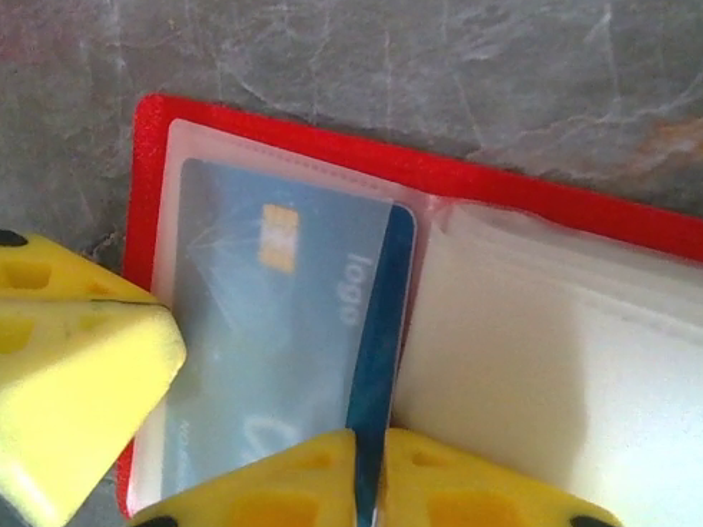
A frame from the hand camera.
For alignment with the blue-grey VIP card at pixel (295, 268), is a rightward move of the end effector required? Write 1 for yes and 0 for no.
0

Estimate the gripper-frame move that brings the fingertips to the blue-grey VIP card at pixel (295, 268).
left by 0.6 inches, up by 1.0 inches, forward by 0.8 inches

